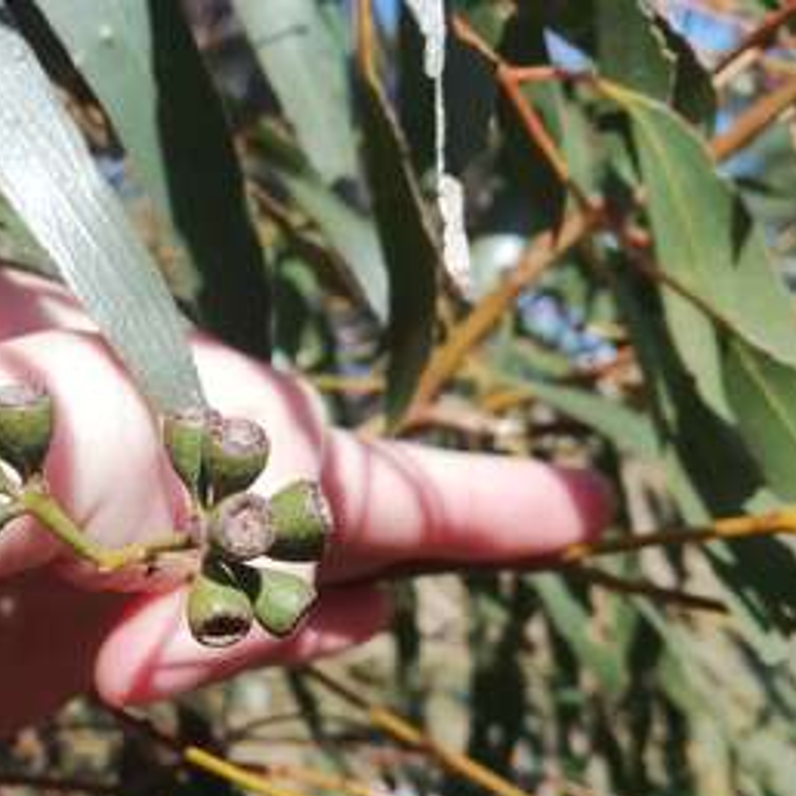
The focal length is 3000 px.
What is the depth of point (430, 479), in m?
0.42
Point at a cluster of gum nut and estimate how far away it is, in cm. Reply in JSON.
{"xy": [199, 470], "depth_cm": 32.0}
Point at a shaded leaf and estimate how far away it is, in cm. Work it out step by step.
Pixel: (708, 248)
Endpoints: (630, 94), (791, 365)
Apparent size = √((791 - 630)² + (365 - 94)²) = 315 px
Actual size ≈ 4.4 cm
Distance from the camera = focal length · actual size / apparent size = 3000 · 4.4 / 315 = 41.9 cm
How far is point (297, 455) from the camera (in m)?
0.39
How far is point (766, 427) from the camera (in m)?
0.42
